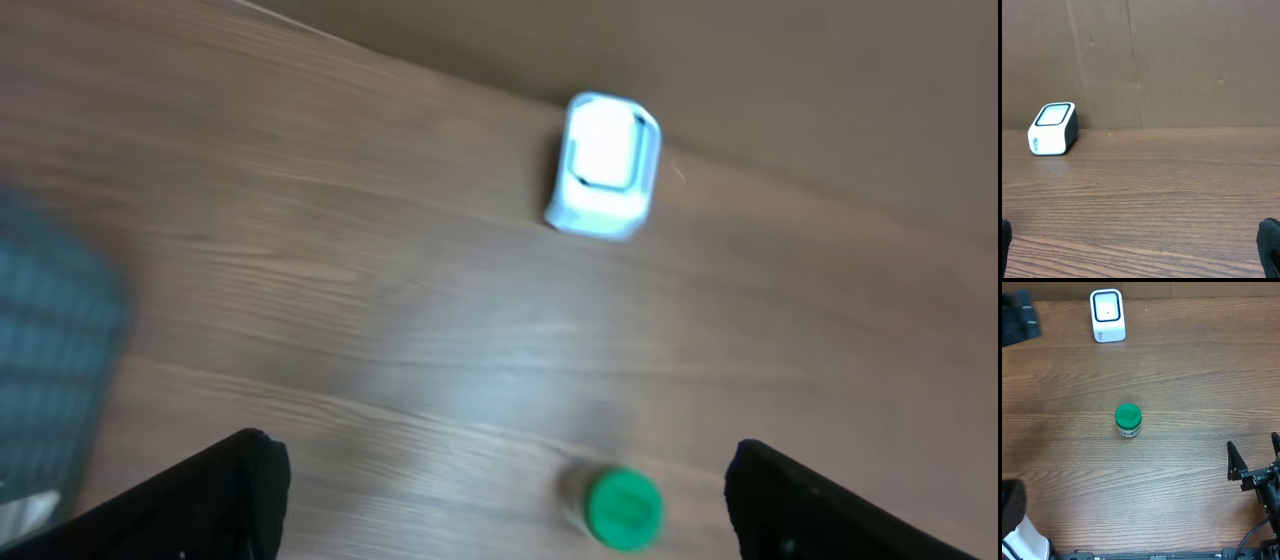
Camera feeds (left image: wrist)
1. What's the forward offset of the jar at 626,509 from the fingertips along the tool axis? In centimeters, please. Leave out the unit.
22.5
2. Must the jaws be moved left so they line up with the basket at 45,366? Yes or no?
Yes
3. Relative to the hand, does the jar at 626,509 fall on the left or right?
right
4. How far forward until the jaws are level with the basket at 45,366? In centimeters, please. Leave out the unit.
20.0
